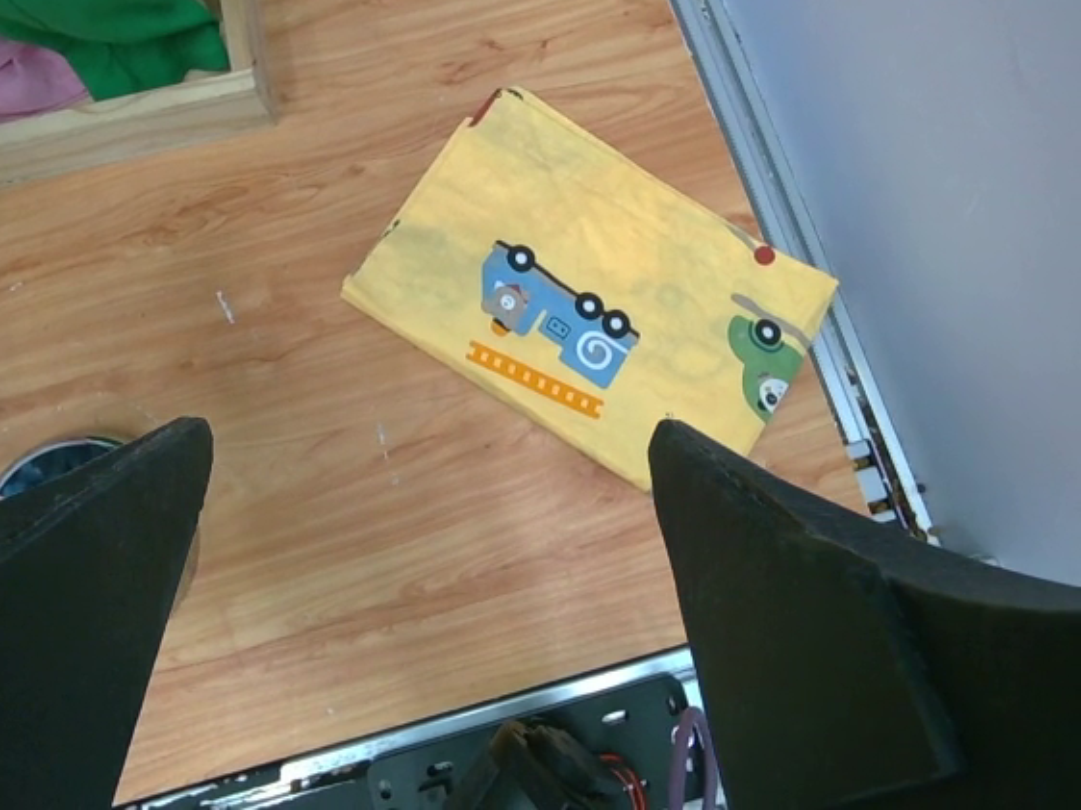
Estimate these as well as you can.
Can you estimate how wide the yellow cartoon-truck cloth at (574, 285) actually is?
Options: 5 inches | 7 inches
7 inches
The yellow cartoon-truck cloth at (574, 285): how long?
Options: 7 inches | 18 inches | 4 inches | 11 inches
11 inches
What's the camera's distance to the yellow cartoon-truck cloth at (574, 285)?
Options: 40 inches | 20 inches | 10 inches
20 inches
